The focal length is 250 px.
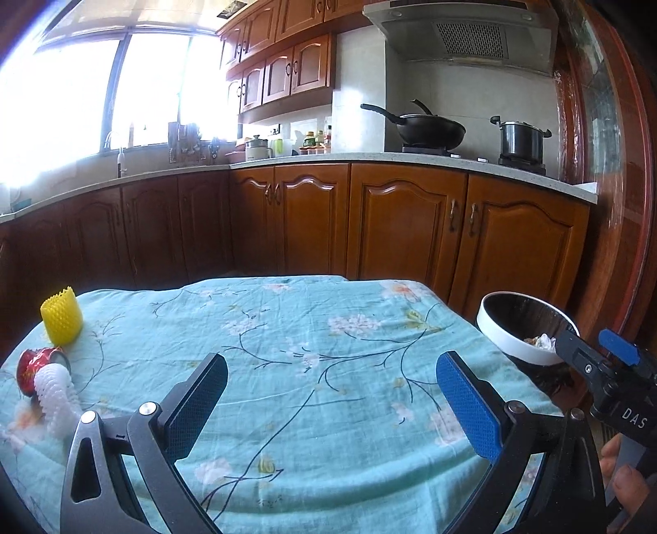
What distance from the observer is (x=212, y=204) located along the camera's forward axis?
1403mm

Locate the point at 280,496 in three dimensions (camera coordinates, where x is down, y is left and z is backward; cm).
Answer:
(15.8, 3.8, -13.3)

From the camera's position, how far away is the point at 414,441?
185mm

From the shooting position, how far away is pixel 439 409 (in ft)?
0.71

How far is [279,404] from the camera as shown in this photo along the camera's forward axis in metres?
0.23

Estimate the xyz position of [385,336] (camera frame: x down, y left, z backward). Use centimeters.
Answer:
(7.5, -7.3, -33.9)

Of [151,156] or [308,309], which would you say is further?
[151,156]

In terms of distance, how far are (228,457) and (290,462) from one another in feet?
0.17

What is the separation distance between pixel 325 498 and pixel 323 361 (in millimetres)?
168

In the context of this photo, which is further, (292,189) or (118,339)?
(292,189)

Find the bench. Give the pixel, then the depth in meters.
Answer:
[312,329], 0.352 meters

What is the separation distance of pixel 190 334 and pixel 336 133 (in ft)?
4.32

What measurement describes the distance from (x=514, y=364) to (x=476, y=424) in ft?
0.92

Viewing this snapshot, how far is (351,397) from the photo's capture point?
0.24 meters

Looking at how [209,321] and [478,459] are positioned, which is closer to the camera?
[478,459]

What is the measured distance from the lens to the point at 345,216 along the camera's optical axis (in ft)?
3.40

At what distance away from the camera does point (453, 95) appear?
1004mm

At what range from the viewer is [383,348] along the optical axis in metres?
0.31
